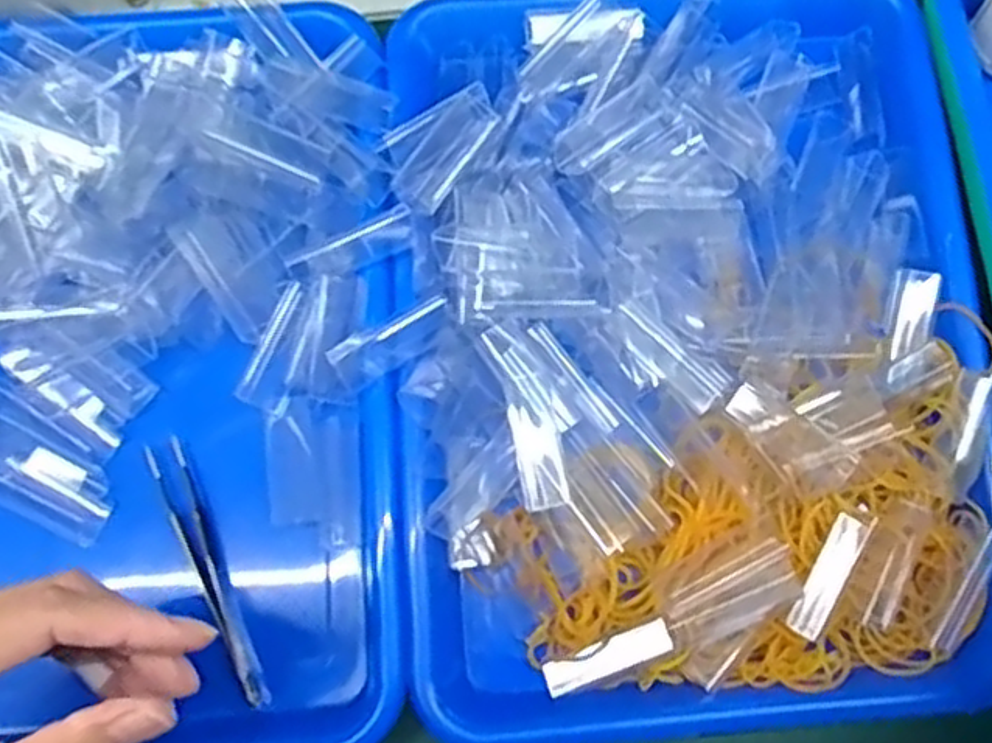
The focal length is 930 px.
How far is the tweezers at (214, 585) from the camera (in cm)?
38.5
